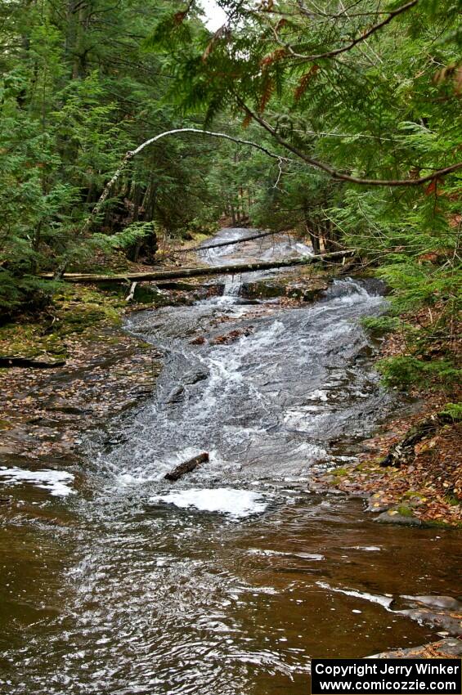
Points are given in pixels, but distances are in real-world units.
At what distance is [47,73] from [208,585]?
1382cm

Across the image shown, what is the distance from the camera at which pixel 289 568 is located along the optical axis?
4.37 meters

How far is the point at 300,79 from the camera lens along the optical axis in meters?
3.33

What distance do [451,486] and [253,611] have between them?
3.87m

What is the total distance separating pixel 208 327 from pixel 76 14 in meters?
14.6

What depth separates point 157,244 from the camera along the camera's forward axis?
1065 inches

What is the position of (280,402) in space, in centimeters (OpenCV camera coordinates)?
(108, 121, 1070)

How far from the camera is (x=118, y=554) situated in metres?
4.72

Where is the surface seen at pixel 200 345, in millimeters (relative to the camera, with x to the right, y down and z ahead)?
(-875, -59, 14078)

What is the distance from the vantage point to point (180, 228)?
24125 millimetres

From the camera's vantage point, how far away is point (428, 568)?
4340 mm

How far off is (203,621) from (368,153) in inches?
144

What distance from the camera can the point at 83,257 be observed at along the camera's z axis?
14188 mm

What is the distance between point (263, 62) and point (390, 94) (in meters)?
1.06

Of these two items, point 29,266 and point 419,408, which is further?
point 29,266

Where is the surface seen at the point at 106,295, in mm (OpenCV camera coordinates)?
(-4609, -1925, 18047)

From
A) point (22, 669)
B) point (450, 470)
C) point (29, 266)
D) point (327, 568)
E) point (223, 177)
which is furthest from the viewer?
point (223, 177)

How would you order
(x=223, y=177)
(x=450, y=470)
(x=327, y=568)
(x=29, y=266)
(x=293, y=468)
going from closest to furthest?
(x=327, y=568), (x=450, y=470), (x=293, y=468), (x=29, y=266), (x=223, y=177)

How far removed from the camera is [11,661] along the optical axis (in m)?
2.85

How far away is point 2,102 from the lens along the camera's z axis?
10.8m

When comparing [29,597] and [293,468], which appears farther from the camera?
[293,468]

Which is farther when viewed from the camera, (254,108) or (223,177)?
(223,177)

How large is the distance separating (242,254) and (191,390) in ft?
64.8
